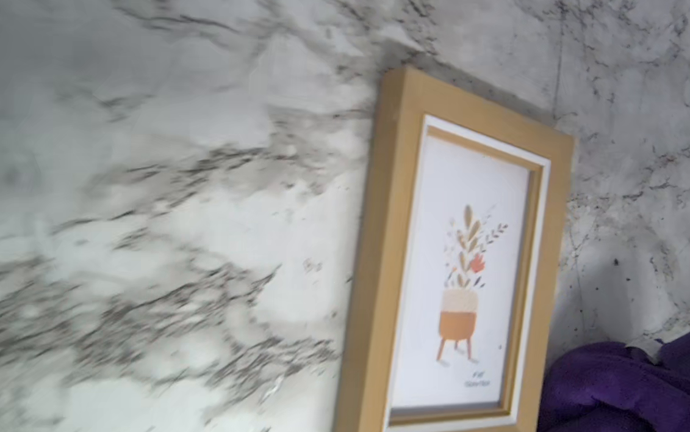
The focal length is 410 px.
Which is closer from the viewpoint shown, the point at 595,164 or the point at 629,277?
the point at 595,164

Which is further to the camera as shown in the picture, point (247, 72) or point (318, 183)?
point (318, 183)

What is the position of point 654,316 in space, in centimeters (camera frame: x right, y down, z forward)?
(26.3, 8.2, 39.0)

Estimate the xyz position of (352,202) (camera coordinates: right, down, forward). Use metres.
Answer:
(0.003, -0.006, 0.205)

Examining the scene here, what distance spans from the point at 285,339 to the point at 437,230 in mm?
98

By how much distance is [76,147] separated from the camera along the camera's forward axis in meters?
0.139

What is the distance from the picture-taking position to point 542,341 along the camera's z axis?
272mm

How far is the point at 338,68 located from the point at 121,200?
11.2 cm

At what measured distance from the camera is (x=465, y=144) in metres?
0.233

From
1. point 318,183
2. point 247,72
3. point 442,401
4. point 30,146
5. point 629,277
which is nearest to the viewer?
point 30,146

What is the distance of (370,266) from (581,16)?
0.229 metres

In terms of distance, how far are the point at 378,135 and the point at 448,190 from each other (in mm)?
52

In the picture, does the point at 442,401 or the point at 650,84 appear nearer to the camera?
the point at 442,401

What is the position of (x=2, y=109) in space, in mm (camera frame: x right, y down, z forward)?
(-116, -34, 126)

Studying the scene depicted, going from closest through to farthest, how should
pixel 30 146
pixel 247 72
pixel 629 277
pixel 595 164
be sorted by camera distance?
pixel 30 146 → pixel 247 72 → pixel 595 164 → pixel 629 277

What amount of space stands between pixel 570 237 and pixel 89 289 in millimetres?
305

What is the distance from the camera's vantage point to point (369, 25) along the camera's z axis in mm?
205

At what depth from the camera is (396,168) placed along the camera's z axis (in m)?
0.203

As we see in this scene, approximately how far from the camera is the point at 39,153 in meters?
0.133

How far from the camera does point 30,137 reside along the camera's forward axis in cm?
13.1

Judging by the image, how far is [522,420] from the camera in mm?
265

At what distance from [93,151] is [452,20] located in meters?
0.190

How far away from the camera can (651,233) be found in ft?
1.239
